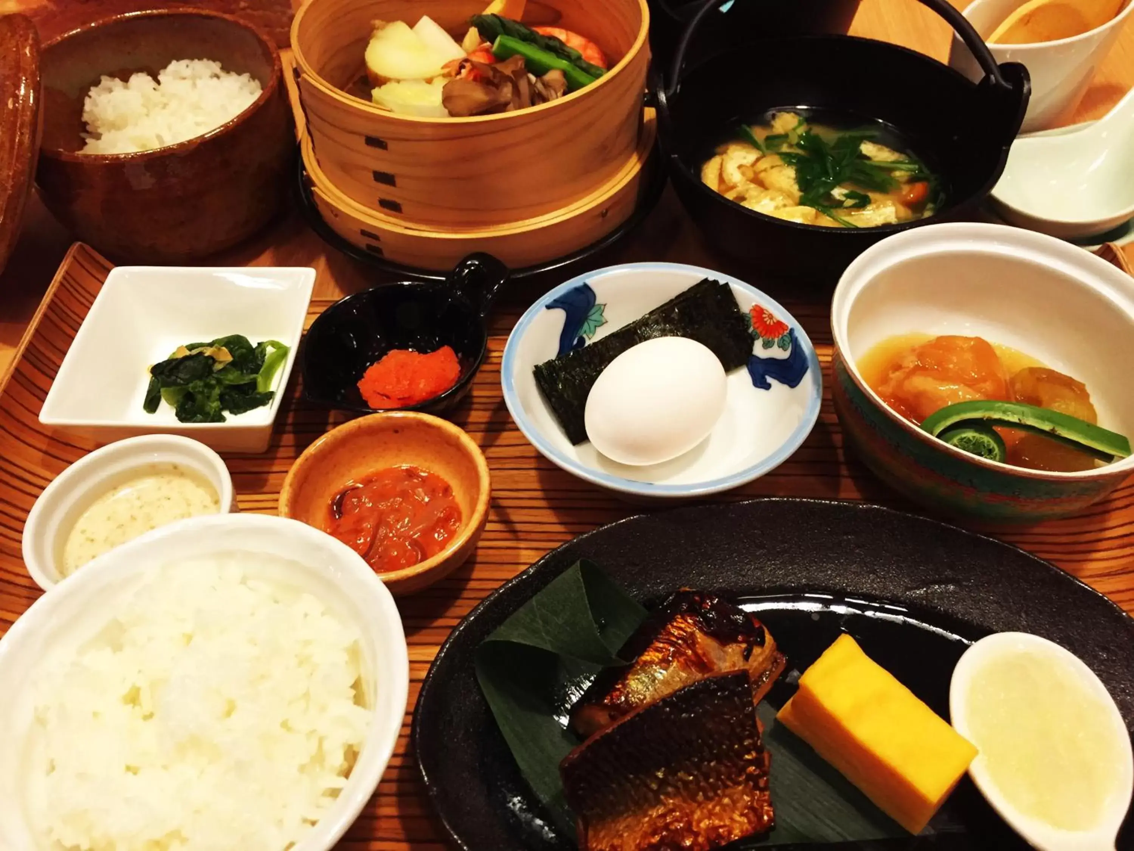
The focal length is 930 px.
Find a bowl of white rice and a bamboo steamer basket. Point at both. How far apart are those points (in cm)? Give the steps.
Bowl of white rice: pixel (163, 134), depth ~ 44.5 cm
Bamboo steamer basket: pixel (491, 238), depth ~ 39.9 cm
Gap across the image ~ 17.2 cm
Depth gap = 44.5 - 39.9 = 4.6 cm
Total distance = sqrt(gap across the image**2 + depth gap**2) = sqrt(17.2**2 + 4.6**2) = 17.8 cm
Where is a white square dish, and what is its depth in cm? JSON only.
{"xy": [164, 327], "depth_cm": 42.0}
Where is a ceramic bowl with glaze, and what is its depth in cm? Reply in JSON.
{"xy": [750, 390], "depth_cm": 39.4}
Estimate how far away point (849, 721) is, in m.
0.286
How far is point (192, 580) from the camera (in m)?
0.288
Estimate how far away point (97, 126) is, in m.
0.448
